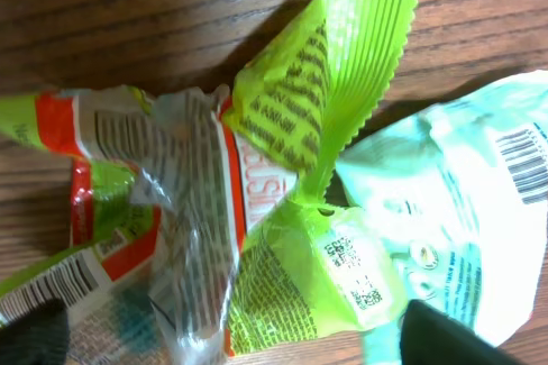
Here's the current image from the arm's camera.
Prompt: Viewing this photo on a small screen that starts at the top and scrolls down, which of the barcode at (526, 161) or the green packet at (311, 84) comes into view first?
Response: the green packet

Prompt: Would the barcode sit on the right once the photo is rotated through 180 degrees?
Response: no

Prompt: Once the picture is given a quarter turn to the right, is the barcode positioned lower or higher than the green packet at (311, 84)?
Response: lower

